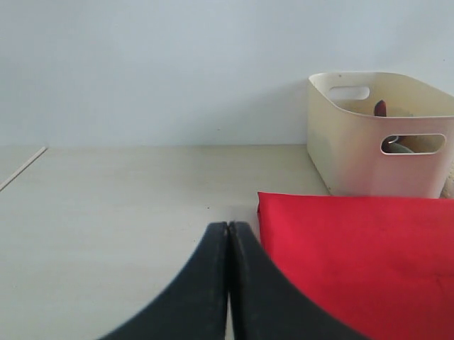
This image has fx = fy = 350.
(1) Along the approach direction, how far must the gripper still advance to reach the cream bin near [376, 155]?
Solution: 13.2 in
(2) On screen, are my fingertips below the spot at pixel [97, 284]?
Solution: No
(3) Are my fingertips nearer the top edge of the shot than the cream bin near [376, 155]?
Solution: No
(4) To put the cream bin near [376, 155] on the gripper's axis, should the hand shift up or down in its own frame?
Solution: Down
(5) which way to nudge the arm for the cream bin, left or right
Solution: Right
